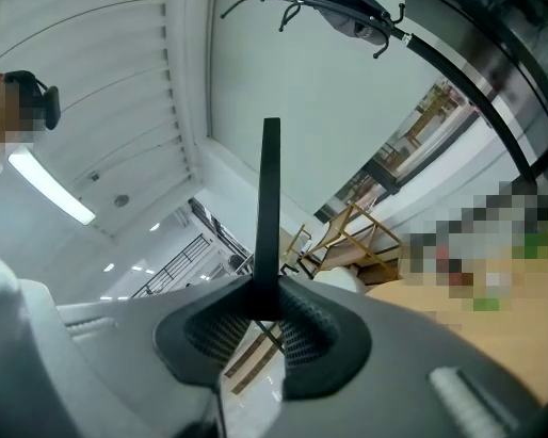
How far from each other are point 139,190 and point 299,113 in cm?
262.1

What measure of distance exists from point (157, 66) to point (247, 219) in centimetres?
254.8

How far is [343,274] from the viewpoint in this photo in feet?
3.583

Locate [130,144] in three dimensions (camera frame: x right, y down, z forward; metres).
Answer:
(-1.833, -0.895, 1.466)

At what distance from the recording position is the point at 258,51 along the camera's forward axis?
2.960 feet

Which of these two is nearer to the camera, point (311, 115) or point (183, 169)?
point (311, 115)

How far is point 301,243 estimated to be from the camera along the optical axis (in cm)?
184.2

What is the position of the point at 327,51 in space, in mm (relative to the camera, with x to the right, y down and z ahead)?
(378, -1068, 692)

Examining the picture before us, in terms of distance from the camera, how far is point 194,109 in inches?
64.56

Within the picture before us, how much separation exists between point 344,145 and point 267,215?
129.8 cm

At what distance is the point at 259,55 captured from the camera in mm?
926

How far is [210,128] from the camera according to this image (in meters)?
2.024

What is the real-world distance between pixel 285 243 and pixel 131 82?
2862mm

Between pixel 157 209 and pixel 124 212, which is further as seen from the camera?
pixel 157 209

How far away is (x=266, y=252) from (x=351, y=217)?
1.854m

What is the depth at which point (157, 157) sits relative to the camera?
1.992m

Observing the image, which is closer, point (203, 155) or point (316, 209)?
point (316, 209)

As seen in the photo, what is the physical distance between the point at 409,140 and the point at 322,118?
69.1 cm

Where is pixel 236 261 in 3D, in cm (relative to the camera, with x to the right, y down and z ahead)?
(-139.6, 161.6, 591.1)

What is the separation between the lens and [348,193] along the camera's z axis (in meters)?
1.733

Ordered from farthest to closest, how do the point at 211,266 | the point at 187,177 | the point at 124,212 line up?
the point at 211,266 > the point at 187,177 > the point at 124,212

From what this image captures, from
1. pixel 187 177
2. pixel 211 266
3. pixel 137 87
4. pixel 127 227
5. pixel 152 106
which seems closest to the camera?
pixel 137 87

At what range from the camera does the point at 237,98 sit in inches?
54.75
